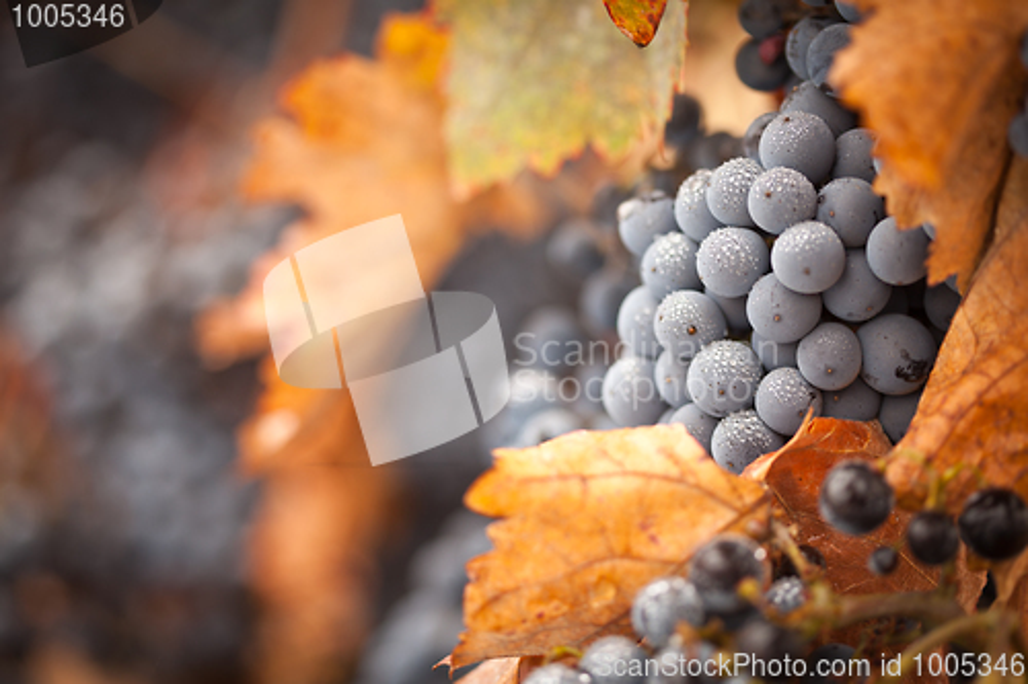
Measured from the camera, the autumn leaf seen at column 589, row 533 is 14.2 cm away.
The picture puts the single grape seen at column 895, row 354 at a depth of 14.9 cm.
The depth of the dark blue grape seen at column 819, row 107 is 15.7 cm.
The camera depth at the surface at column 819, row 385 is 15.1 cm.
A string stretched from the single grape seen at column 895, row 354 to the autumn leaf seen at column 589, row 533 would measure 6.0 cm.
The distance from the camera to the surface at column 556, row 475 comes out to 14.3 cm.
